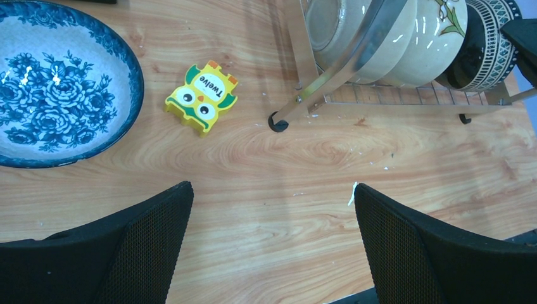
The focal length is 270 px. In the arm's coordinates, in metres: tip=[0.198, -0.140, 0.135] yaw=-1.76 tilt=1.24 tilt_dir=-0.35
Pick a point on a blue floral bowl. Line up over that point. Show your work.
Blue floral bowl: pixel (71, 77)
Where the gripper would land: (215, 212)
Offset right in the image: about -0.134 m
Offset up in the image: about 0.098 m
Image right, in the arm's axes = (cos(yaw), sin(yaw)) = (cos(-1.76), sin(-1.76)) = (-0.188, -0.982)
Image up, in the arm's axes = (-sin(yaw), cos(yaw)) = (0.982, -0.188)
Move = offset right * image right + offset up * image up = -0.134 * (-0.188, -0.982) + 0.098 * (0.982, -0.188) = (0.121, 0.113) m
New position = tip + move = (0.198, -0.140) + (0.121, 0.113) = (0.319, -0.027) m
Length of the move = sqrt(0.121^2 + 0.113^2) = 0.166 m
Already lined up (within 0.02 m)? 0.166 >= 0.02, so no
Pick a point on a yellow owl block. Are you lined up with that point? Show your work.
Yellow owl block: pixel (200, 101)
Where the gripper would land: (215, 212)
Offset right in the image: about -0.030 m
Offset up in the image: about 0.101 m
Image right, in the arm's axes = (cos(yaw), sin(yaw)) = (cos(-1.76), sin(-1.76)) = (-0.188, -0.982)
Image up, in the arm's axes = (-sin(yaw), cos(yaw)) = (0.982, -0.188)
Move = offset right * image right + offset up * image up = -0.030 * (-0.188, -0.982) + 0.101 * (0.982, -0.188) = (0.105, 0.010) m
New position = tip + move = (0.198, -0.140) + (0.105, 0.010) = (0.303, -0.130) m
Length of the move = sqrt(0.105^2 + 0.010^2) = 0.105 m
Lined up (within 0.02 m)? 0.105 >= 0.02, so no
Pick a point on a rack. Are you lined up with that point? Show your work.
Rack: pixel (422, 102)
Where the gripper would land: (215, 212)
Offset right in the image: about 0.318 m
Offset up in the image: about 0.197 m
Image right, in the arm's axes = (cos(yaw), sin(yaw)) = (cos(-1.76), sin(-1.76)) = (-0.188, -0.982)
Image up, in the arm's axes = (-sin(yaw), cos(yaw)) = (0.982, -0.188)
Move = offset right * image right + offset up * image up = 0.318 * (-0.188, -0.982) + 0.197 * (0.982, -0.188) = (0.134, -0.349) m
New position = tip + move = (0.198, -0.140) + (0.134, -0.349) = (0.332, -0.489) m
Length of the move = sqrt(0.134^2 + (-0.349)^2) = 0.374 m
Lined up (within 0.02 m)? 0.374 >= 0.02, so no
